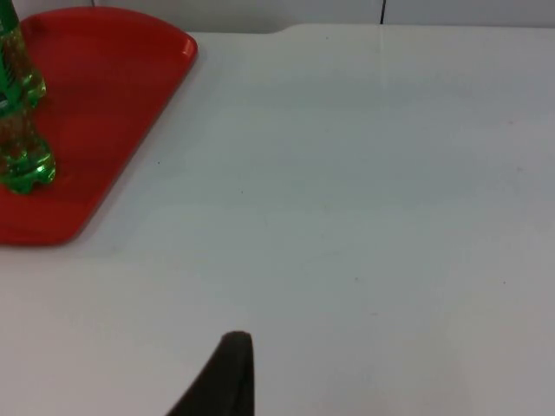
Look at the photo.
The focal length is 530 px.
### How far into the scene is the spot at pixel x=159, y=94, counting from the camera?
63cm

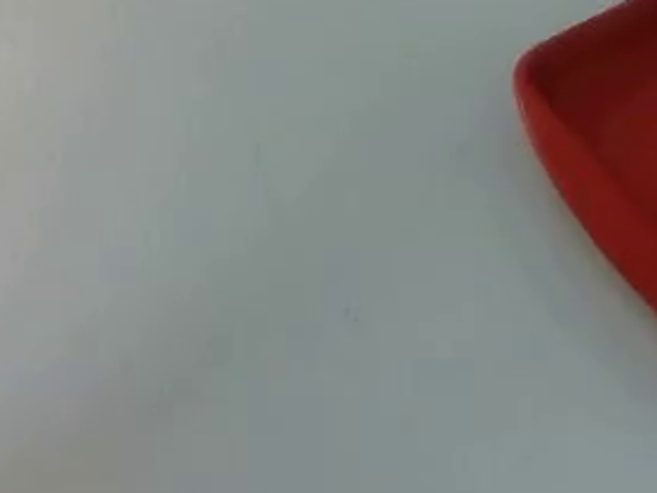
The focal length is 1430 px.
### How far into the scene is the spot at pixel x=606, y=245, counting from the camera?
53cm

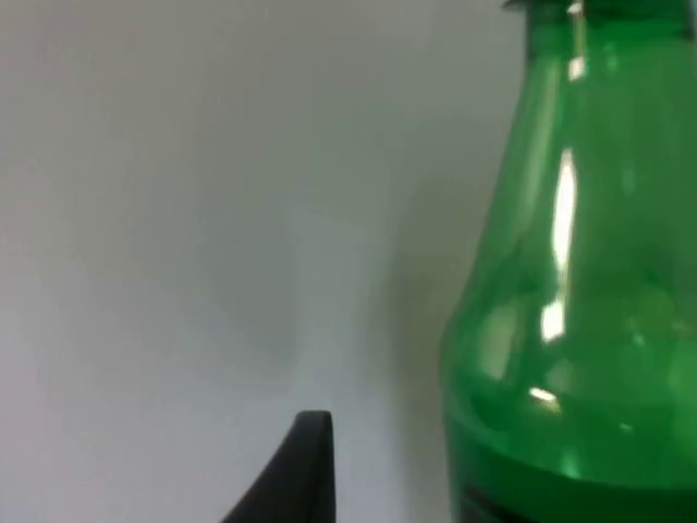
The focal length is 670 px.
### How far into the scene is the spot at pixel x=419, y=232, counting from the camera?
14cm

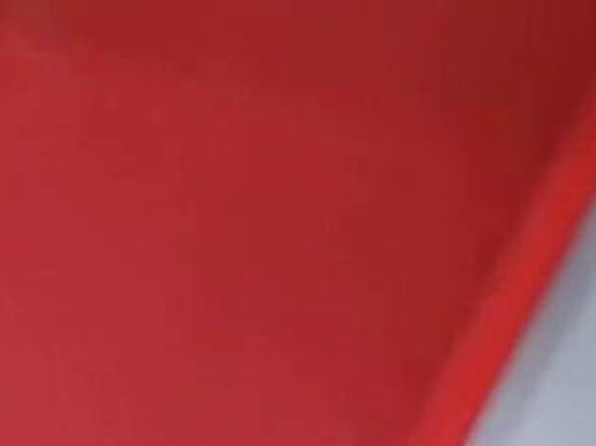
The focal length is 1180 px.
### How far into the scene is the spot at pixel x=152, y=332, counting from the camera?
26cm

